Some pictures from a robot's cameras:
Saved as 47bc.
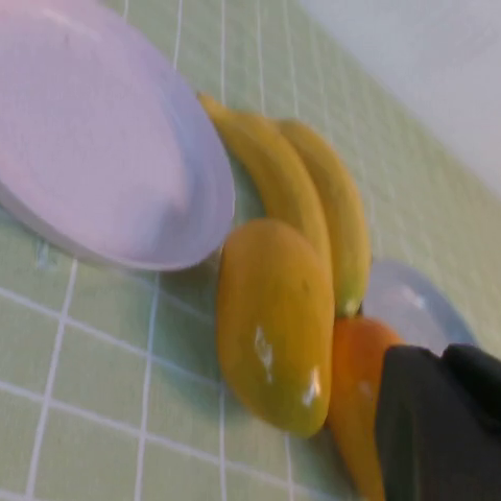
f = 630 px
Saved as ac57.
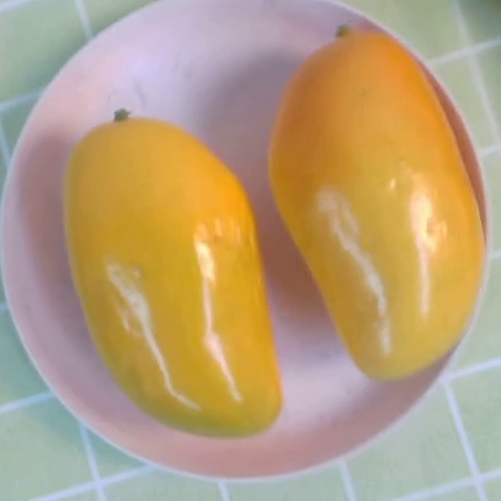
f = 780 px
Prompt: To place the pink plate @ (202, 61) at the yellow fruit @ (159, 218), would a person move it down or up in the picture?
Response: Down

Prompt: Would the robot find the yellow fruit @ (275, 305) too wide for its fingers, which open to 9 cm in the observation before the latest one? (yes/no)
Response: No

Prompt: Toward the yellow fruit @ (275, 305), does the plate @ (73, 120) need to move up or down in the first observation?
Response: Down

